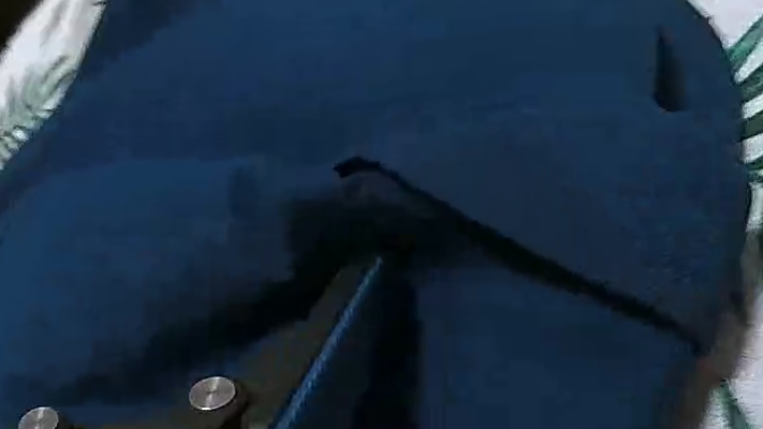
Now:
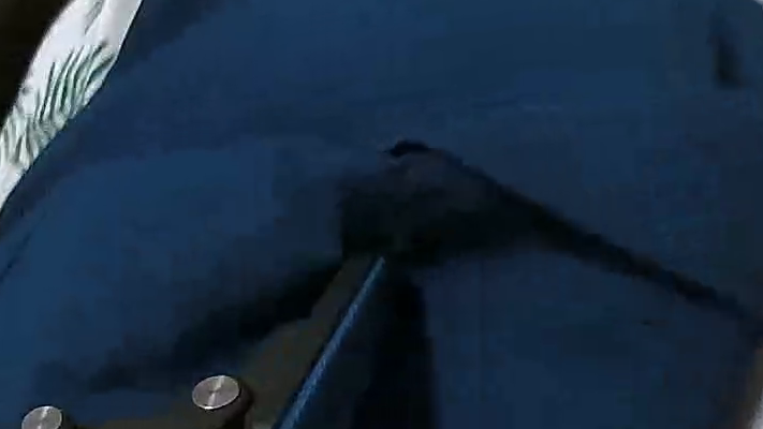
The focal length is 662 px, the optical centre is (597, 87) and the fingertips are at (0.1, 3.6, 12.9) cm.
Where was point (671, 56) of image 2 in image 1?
[612, 72]
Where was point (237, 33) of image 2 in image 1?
[208, 37]
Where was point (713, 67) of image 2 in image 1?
[654, 83]
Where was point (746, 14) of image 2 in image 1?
[690, 29]
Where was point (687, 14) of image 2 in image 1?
[630, 30]
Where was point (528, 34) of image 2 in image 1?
[471, 51]
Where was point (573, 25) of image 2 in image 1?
[516, 41]
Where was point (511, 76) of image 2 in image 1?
[454, 93]
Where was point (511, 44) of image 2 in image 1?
[454, 61]
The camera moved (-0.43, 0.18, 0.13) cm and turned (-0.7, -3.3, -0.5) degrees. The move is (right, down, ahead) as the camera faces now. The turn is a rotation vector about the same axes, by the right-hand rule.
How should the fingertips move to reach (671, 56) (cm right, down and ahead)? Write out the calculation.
Same point in image 1: (612, 72)
Lens distortion: small
Without the rotation = (612, 72) rotated by (0.7, 3.3, 0.5) degrees = (650, 64)
Disparity in x = 650 − 671 = -21 px
Pixels from centre = 650 − 597 = 53 px
Depth = (focal length × move right − pixels from centre × move ahead) / disparity = (662 × (-0.43) − 53 × 0.13) / (-21) = (-284.66 − 6.89) / (-21) = -291.55 / (-21) = 13.9 cm
Right of the camera = (x − centre x) × depth / focal length = (671 − 597) × 13.9 / 662 = 1.6 cm
Down from the camera = (y − centre y) × depth / focal length = (56 − 87) × 13.9 / 662 = -0.7 cm
From the fingertips = (right, down, depth) − fingertips = (1.6, -0.7, 13.9) − (0.1, 3.6, 12.9) = (1.5, -4.3, 1.0) cm
Would the fingertips close on that exact spot? no
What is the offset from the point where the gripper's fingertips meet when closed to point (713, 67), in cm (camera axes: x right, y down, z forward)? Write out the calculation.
Same point in image 1: (654, 83)
Lens distortion: small
Without the rotation = (654, 83) rotated by (0.7, 3.3, 0.5) degrees = (693, 76)
Disparity in x = 693 − 713 = -20 px
Pixels from centre = 693 − 597 = 96 px
Depth = (focal length × move right − pixels from centre × move ahead) / disparity = (662 × (-0.43) − 96 × 0.13) / (-20) = (-284.66 − 12.48) / (-20) = -297.14 / (-20) = 14.9 cm
Right of the camera = (x − centre x) × depth / focal length = (713 − 597) × 14.9 / 662 = 2.6 cm
Down from the camera = (y − centre y) × depth / focal length = (67 − 87) × 14.9 / 662 = -0.5 cm
From the fingertips = (right, down, depth) − fingertips = (2.6, -0.5, 14.9) − (0.1, 3.6, 12.9) = (2.5, -4.1, 2.0) cm
Would the fingertips close on that exact spot? no
